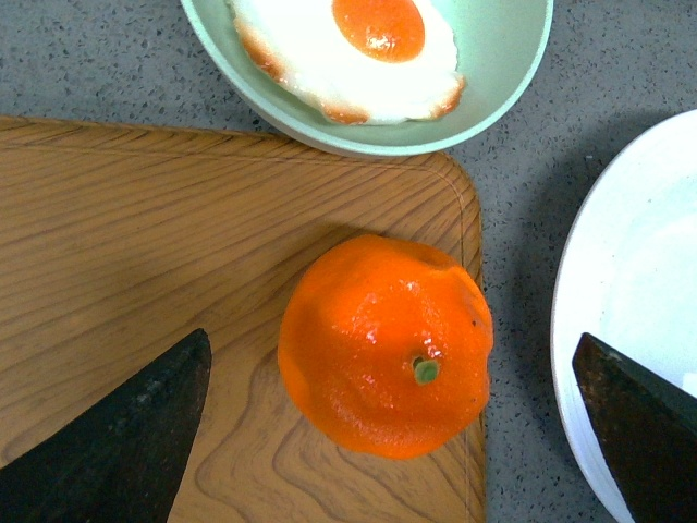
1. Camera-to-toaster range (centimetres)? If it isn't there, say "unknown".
unknown
